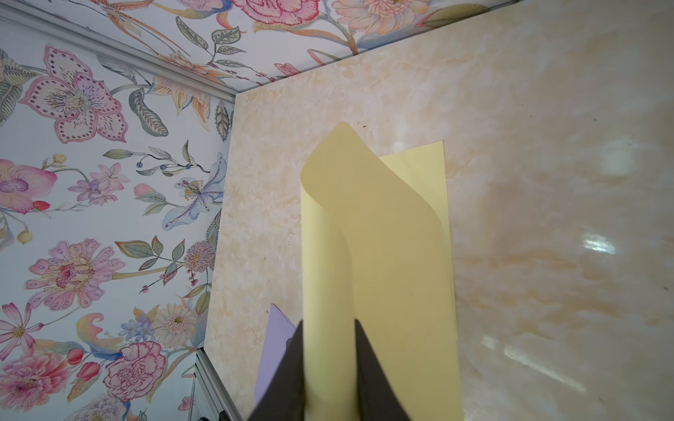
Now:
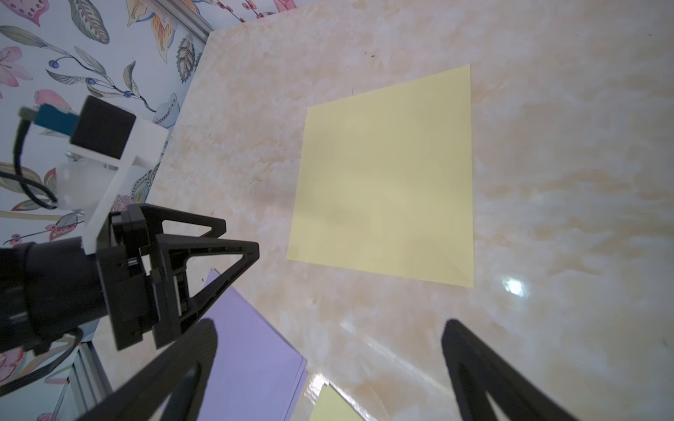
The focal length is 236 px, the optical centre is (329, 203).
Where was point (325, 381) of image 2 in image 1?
hidden
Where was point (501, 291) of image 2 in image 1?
[478, 344]
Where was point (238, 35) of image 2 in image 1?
[258, 99]
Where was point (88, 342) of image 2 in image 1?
[201, 348]
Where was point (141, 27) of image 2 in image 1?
[186, 111]
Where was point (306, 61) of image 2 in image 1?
[313, 128]
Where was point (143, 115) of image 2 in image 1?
[201, 178]
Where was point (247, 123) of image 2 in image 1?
[277, 183]
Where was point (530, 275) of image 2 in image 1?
[499, 334]
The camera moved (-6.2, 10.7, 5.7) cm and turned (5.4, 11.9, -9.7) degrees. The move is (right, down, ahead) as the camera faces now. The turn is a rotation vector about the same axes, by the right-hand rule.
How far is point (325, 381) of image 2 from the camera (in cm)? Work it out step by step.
Match in image 1: hidden, so can't triangulate
Depth by eye ≈ 23.4 cm
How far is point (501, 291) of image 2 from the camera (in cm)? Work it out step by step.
Match in image 1: (478, 344)
Lens distortion: small, but non-square pixels can throw off triangulation
Depth by eye ≈ 18.2 cm
